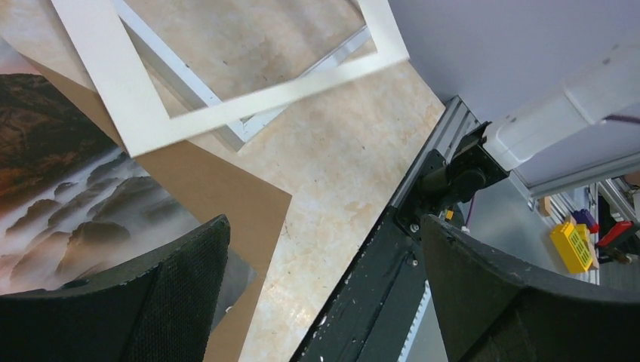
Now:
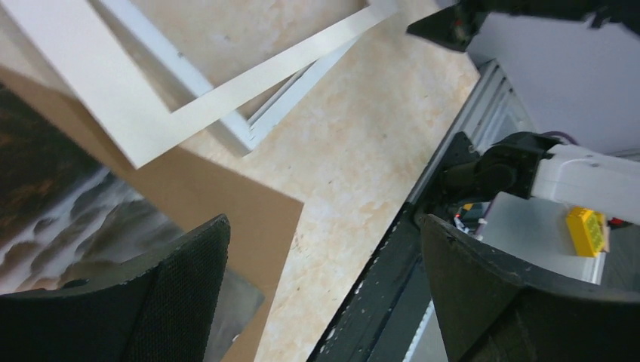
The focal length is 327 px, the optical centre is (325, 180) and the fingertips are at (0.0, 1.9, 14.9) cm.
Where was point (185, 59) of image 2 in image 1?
[194, 76]
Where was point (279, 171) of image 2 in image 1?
[269, 167]
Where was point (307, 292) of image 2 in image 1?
[298, 277]
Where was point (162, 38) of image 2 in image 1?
[175, 55]
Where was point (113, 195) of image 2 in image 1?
[124, 170]
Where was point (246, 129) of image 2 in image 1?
[241, 130]
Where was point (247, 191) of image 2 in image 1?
[240, 181]
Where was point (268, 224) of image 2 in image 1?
[259, 210]
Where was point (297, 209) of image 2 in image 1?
[286, 200]
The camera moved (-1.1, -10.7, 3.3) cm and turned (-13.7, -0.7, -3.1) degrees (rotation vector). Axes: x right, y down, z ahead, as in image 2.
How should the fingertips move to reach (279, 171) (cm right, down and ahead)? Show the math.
In image 1: (269, 167)
Lens distortion: small
With the camera's turn undone = (269, 167) rotated by (13.7, 0.7, 3.1) degrees = (274, 83)
Parallax in y = 83 - 171 = -88 px
Pixels from centre = 83 - 180 = -97 px
Depth = (focal length · move down - pixels from centre · move ahead) / parallax = (327 · (-10.7) - (-97) · 3.3) / (-88) = (-3498.9 - (-320.1)) / (-88) = -3178.8 / (-88) = 36.1 cm
Right of the camera = (x - centre x) · depth / focal length = (279 - 325) · 36.1 / 327 = -5.1 cm
Down from the camera = (y - centre y) · depth / focal length = (171 - 180) · 36.1 / 327 = -1.0 cm
From the fingertips = (right, down, depth) - fingertips = (-5.1, -1.0, 36.1) - (0.0, 1.9, 14.9) = (-5.1, -2.9, 21.2) cm
Between the fingers? no
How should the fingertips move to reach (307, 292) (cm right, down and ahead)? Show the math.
In image 1: (298, 277)
Lens distortion: small
With the camera's turn undone = (298, 277) rotated by (13.7, 0.7, 3.1) degrees = (300, 195)
Parallax in y = 195 - 292 = -97 px
Pixels from centre = 195 - 180 = 15 px
Depth = (focal length · move down - pixels from centre · move ahead) / parallax = (327 · (-10.7) - 15 · 3.3) / (-97) = (-3498.9 - 49.5) / (-97) = -3548.4 / (-97) = 36.6 cm
Right of the camera = (x - centre x) · depth / focal length = (307 - 325) · 36.6 / 327 = -2.0 cm
Down from the camera = (y - centre y) · depth / focal length = (292 - 180) · 36.6 / 327 = 12.5 cm
From the fingertips = (right, down, depth) - fingertips = (-2.0, 12.5, 36.6) - (0.0, 1.9, 14.9) = (-2.0, 10.6, 21.7) cm
Between the fingers? no
